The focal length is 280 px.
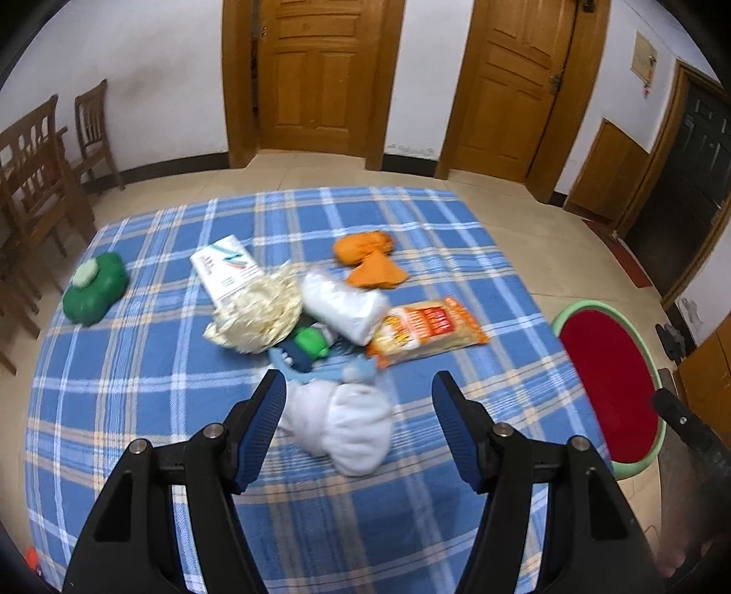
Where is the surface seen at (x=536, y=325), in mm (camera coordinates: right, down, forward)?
(172, 22, 239)

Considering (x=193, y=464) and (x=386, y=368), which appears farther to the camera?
(x=386, y=368)

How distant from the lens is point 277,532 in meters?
0.121

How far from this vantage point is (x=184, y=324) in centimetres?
20.5

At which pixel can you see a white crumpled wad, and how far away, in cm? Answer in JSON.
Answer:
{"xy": [342, 425], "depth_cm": 13.3}

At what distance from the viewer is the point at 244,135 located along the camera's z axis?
1.472m

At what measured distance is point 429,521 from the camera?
0.132 meters

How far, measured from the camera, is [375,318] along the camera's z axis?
0.184 metres

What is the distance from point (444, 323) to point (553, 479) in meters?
0.154

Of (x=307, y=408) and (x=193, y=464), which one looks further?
(x=307, y=408)

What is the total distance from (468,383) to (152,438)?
0.241 metres

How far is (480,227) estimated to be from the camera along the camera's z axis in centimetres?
33.6

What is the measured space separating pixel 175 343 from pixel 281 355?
101 mm

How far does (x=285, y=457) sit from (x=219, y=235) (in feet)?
0.793

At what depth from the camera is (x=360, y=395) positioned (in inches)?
5.56

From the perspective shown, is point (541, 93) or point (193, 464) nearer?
point (193, 464)

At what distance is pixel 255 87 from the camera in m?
1.404

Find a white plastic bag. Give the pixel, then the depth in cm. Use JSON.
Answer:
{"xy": [342, 306], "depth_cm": 18.4}

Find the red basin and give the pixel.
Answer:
(607,379)

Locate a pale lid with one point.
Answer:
(85,273)

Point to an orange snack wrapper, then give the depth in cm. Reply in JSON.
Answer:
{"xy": [427, 331], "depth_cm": 19.9}

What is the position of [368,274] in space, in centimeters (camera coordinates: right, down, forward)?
(0.6, -2.4, 24.4)
